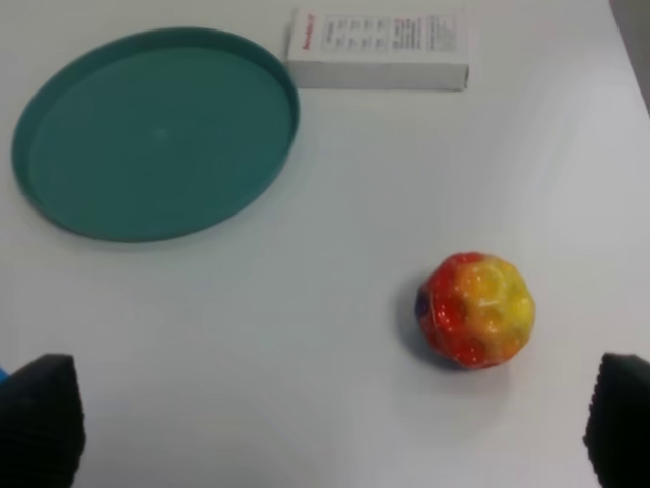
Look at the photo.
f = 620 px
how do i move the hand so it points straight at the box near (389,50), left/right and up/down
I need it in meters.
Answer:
right by 0.063, up by 0.023
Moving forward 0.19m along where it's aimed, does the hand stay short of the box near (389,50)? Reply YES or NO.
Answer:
YES.
